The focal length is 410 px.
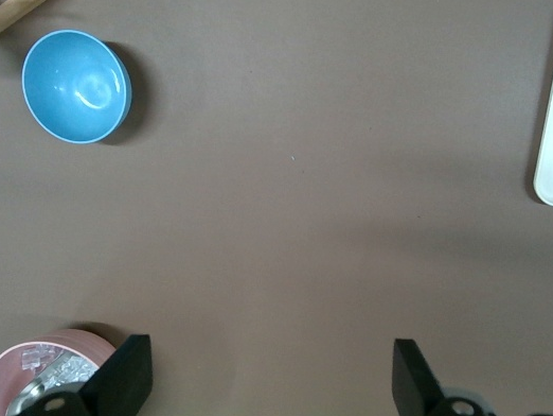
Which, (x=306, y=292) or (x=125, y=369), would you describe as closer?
(x=125, y=369)

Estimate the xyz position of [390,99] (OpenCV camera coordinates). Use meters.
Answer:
(0.146, -0.139, 0.517)

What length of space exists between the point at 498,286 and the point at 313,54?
0.40 metres

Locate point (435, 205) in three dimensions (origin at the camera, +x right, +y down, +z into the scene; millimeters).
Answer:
(215, -4, 542)

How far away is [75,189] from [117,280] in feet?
0.48

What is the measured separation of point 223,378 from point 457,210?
431mm

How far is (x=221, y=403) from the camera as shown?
657 millimetres

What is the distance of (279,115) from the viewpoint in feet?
1.77

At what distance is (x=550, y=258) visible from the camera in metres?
0.54

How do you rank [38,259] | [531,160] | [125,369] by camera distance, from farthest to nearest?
1. [38,259]
2. [531,160]
3. [125,369]

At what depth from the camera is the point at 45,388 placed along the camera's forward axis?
2.075ft

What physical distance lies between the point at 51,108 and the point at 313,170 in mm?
344

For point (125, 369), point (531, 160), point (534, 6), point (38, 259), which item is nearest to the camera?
point (125, 369)

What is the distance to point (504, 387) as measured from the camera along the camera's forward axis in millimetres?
593

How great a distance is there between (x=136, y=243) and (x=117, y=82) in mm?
225

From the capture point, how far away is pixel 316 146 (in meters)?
0.54

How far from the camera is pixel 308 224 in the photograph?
0.57 m

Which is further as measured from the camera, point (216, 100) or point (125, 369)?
point (216, 100)

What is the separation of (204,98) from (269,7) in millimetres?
139

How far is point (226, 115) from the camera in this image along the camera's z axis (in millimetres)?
547

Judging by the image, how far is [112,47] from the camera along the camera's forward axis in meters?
0.54

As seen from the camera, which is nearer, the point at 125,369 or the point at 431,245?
the point at 125,369

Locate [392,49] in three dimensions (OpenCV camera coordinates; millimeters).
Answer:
(145, -198, 503)
